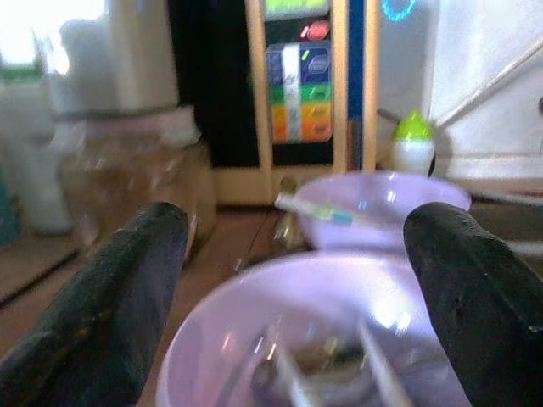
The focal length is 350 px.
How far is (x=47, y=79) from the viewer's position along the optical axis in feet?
0.873

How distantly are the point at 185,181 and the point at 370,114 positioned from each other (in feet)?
0.687

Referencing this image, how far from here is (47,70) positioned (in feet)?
0.864

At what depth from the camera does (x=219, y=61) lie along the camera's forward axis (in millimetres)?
371

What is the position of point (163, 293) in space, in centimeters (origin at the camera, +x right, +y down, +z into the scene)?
(-2.7, 2.2, 8.2)

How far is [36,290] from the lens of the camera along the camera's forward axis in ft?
1.022

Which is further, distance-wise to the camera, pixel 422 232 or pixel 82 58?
pixel 82 58

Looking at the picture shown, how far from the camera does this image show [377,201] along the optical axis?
1.150 ft

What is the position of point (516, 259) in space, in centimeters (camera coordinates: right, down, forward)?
(4.9, 1.2, 6.9)

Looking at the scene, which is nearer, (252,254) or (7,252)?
(252,254)

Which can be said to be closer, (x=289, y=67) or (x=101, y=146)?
(x=101, y=146)

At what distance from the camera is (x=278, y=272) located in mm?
206

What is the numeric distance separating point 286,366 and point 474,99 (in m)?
0.481

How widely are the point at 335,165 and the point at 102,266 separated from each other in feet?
1.121

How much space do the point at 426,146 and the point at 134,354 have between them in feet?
1.397

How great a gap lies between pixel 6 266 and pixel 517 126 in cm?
67.4

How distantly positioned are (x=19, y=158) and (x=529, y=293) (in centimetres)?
48.7

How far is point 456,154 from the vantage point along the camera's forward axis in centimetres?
51.7

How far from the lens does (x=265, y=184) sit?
1.340ft

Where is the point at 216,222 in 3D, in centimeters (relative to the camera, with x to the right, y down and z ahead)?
(-6.8, 2.5, 40.5)

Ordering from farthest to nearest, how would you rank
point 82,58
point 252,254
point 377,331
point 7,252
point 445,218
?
point 7,252 > point 252,254 > point 82,58 > point 377,331 > point 445,218

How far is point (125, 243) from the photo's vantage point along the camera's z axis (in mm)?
73

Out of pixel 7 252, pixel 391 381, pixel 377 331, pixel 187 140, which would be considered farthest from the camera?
pixel 7 252
